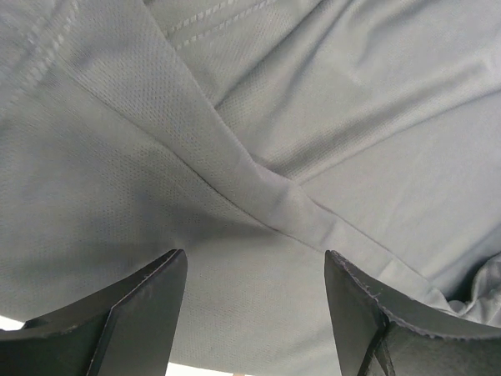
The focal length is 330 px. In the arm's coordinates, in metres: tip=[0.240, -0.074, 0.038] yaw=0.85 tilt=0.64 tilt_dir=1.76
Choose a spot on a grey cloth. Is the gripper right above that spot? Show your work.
Grey cloth: at (251, 135)
Going straight down, the gripper lands at: (232, 231)
Error right in the image ~ 0.011 m
Error up in the image ~ 0.050 m
Image right, in the arm's axes = (cos(yaw), sin(yaw)) = (cos(0.85), sin(0.85)) = (0.660, 0.751)
Image up, in the arm's axes = (-sin(yaw), cos(yaw)) = (-0.751, 0.660)
Move = error right * image right + error up * image up = 0.011 * (0.660, 0.751) + 0.050 * (-0.751, 0.660) = (-0.030, 0.041) m
Goal = tip + move = (0.240, -0.074) + (-0.030, 0.041) = (0.210, -0.033) m
Distance to move = sqrt((-0.030)**2 + 0.041**2) = 0.051 m
Lined up (within 0.02 m)? 0.051 >= 0.02, so no
